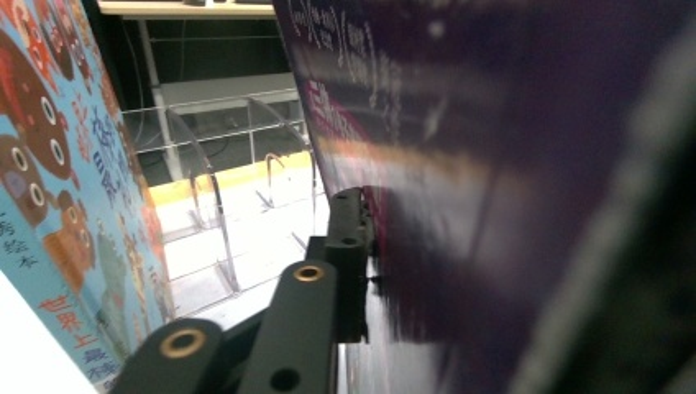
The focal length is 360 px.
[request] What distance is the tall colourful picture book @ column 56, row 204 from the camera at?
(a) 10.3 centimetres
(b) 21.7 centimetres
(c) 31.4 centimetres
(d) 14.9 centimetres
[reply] a
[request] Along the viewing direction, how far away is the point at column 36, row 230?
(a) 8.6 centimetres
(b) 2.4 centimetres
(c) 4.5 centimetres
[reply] a
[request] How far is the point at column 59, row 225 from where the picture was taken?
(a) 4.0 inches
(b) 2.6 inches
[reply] a
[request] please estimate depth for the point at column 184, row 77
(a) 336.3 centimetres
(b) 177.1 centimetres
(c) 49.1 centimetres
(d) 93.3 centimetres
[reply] b
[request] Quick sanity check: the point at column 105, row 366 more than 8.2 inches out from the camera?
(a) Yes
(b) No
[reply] b
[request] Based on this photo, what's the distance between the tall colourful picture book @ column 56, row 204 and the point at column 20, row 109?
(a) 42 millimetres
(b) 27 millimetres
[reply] b
